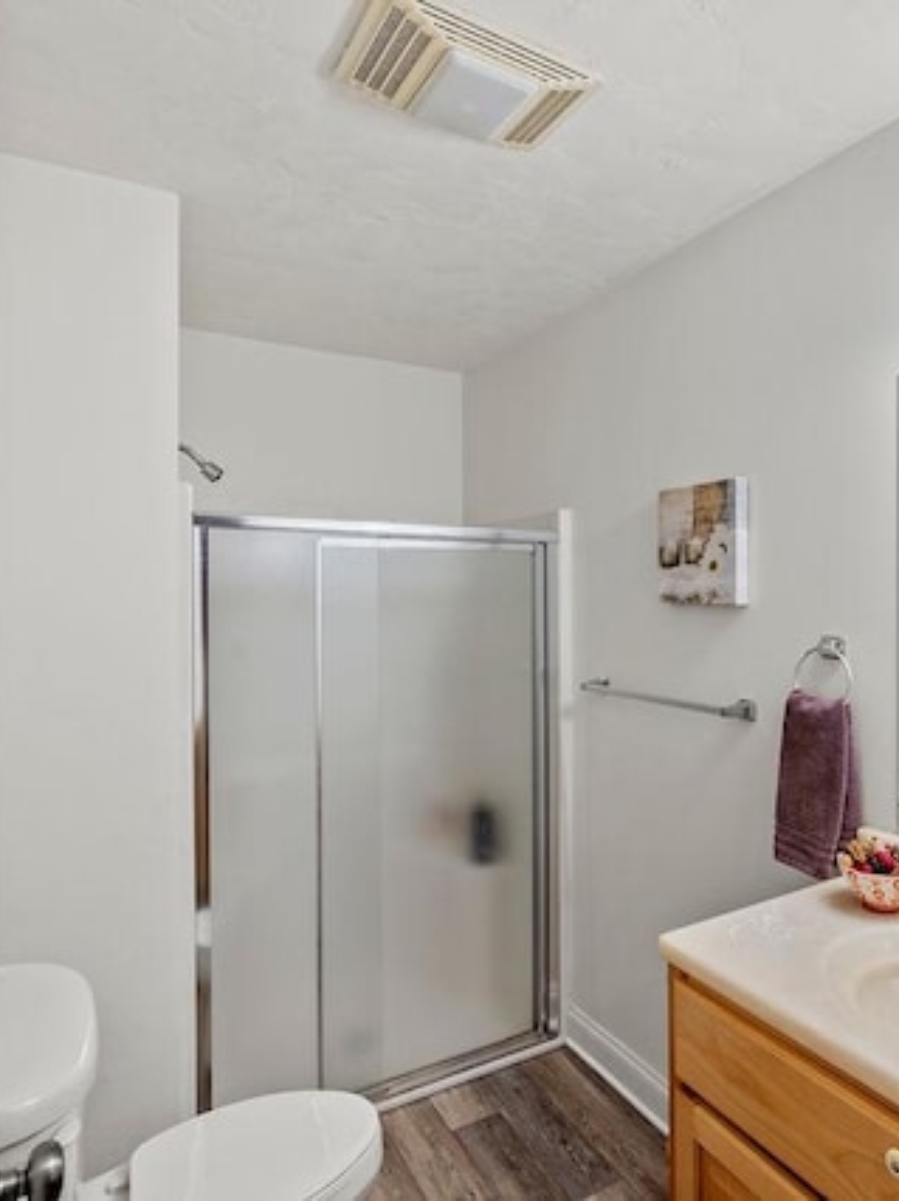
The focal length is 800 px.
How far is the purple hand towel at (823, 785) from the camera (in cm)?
156.7
